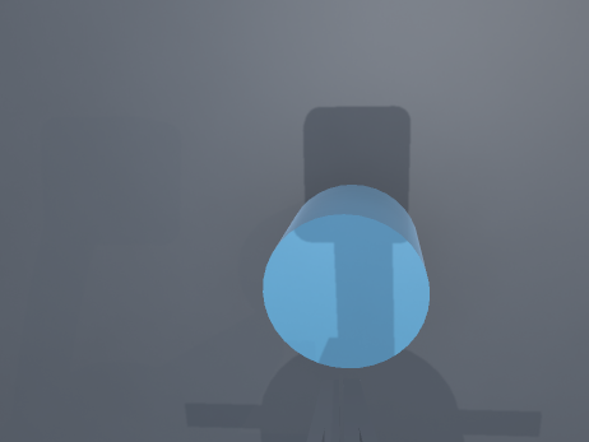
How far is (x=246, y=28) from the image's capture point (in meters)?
0.159

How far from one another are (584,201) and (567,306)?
39 millimetres

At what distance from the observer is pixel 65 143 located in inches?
7.16

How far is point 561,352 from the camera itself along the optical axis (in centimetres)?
17.1

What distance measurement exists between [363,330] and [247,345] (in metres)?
0.069

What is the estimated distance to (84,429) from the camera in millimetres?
218

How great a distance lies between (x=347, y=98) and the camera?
0.524 ft

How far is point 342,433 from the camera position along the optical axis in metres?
0.197

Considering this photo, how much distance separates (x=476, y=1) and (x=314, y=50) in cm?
5.3

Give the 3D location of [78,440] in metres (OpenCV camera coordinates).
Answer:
(-0.094, 0.096, 0.221)

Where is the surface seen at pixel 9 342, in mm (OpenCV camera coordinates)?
(-118, 50, 212)

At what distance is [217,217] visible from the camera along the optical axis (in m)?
0.180

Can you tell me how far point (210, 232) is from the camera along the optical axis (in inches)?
7.17
